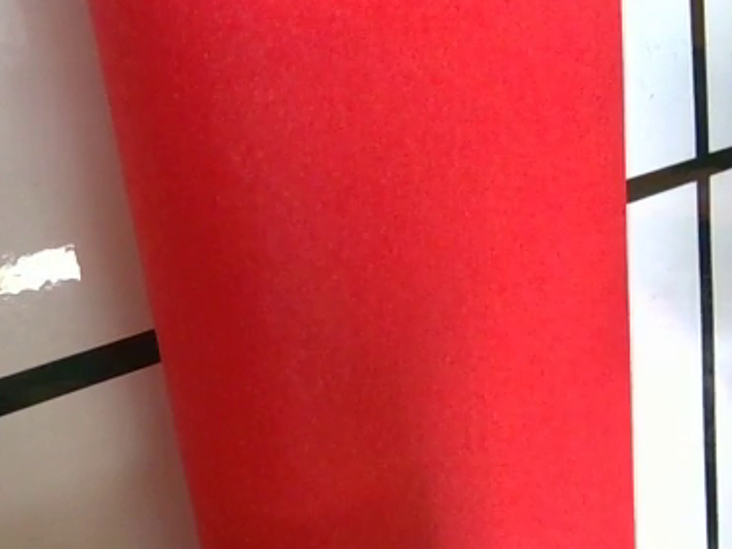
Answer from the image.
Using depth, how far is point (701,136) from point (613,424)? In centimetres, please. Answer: 5.3 centimetres
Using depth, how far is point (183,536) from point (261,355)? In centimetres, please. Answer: 2.8 centimetres
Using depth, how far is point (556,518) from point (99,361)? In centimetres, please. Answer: 7.7 centimetres
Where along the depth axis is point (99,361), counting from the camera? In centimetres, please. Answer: 8.2 centimetres
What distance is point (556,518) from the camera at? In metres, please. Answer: 0.123 metres
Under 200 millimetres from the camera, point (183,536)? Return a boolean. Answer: True
